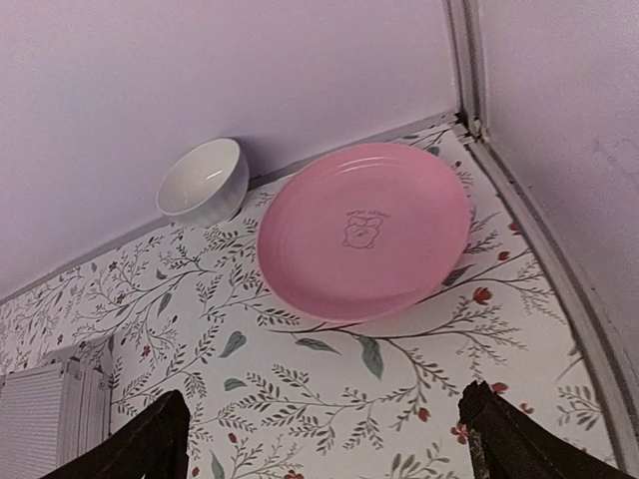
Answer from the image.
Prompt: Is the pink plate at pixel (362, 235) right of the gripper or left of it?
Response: right

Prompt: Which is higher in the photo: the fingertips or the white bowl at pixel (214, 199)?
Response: the white bowl at pixel (214, 199)

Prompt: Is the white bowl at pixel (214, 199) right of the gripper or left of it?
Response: left

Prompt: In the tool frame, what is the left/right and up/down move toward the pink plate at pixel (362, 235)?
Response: 3.8 cm right; 4.3 cm down

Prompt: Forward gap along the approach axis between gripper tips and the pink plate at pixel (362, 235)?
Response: 22.1 cm

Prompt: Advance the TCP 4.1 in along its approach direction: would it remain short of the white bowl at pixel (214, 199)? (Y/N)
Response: Y

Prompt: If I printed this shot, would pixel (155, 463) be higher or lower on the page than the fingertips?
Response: lower

